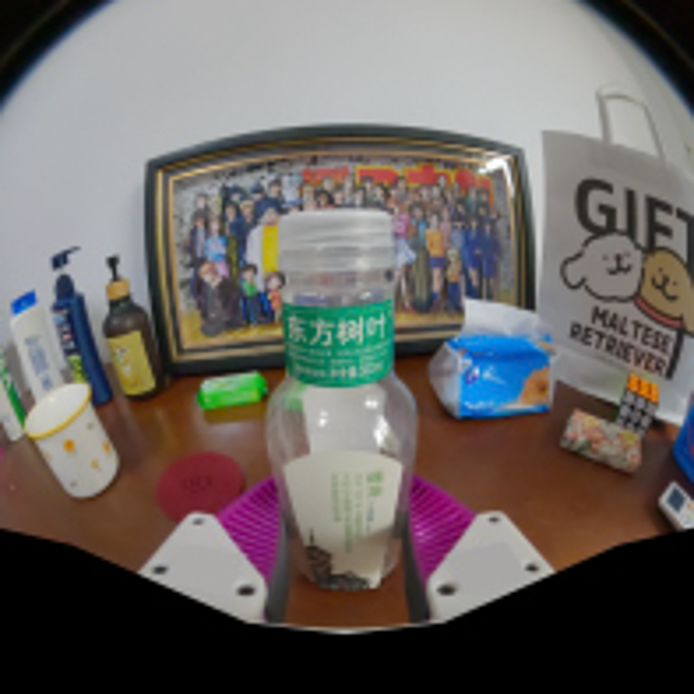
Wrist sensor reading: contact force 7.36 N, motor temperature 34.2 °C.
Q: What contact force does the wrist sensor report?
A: The wrist sensor reports a contact force of 7.36 N.
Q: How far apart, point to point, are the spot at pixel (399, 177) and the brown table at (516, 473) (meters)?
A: 0.402 meters
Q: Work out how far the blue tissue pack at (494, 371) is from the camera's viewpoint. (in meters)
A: 0.301 meters
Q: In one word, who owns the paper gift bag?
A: Unknown
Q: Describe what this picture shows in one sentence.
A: A clear bottle with a green label stands between purple gripper fingers on a brown table, with a framed group picture, a gift bag, a tissue pack, a cup and pump bottles behind it.
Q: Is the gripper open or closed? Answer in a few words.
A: Open, with its fingers apart.
